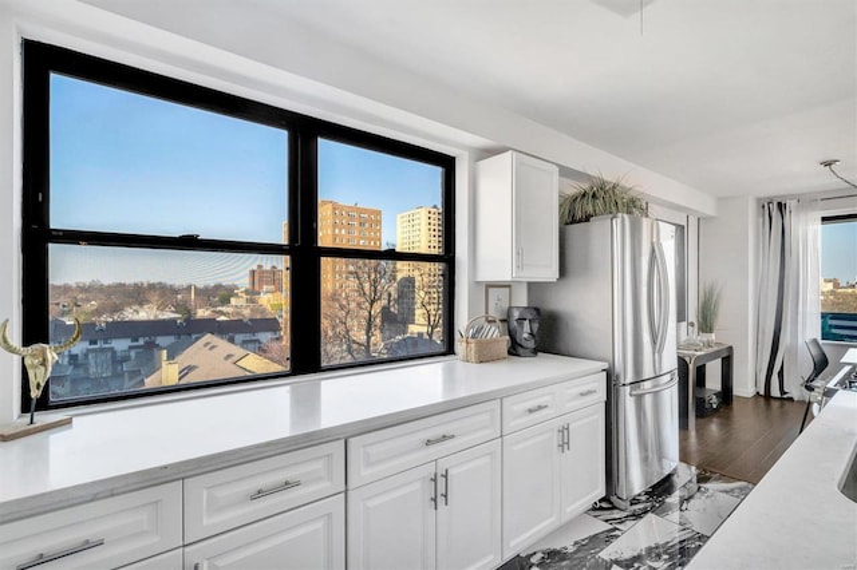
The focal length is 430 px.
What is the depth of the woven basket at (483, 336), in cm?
258.0
